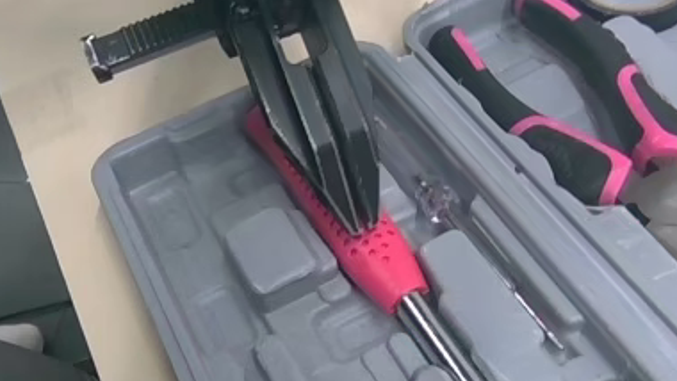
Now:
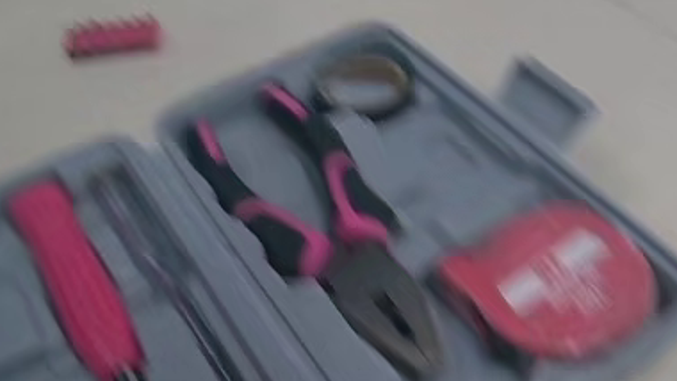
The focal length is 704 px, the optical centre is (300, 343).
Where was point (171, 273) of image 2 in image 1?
[449, 194]
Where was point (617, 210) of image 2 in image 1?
out of view
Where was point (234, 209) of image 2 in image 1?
[512, 125]
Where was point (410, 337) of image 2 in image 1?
out of view
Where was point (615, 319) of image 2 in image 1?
out of view
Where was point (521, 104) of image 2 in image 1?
out of view
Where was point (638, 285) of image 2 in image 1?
out of view
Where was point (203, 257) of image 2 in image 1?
[489, 177]
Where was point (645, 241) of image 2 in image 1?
out of view
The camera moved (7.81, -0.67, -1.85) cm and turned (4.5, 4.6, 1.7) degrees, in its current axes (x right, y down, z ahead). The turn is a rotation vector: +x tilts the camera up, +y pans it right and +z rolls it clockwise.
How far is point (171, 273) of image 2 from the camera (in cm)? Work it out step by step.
Same point in image 1: (449, 194)
Lens distortion: small
With the camera's turn undone = (449, 194) rotated by (-4.5, -4.6, -1.7) degrees = (386, 249)
Shift in x = 386 - 171 = 215 px
Pixels from centre = 386 - 300 = 86 px
Depth = (focal length * move right - pixels from centre * move ahead) / shift = (704 * 7.81 - 86 * (-1.85)) / 215 = (5498.24 - (-159.1)) / 215 = 5657.34 / 215 = 26.3 cm
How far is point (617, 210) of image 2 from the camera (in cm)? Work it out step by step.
Same point in image 1: out of view, so can't triangulate
Depth ~ 25.3 cm
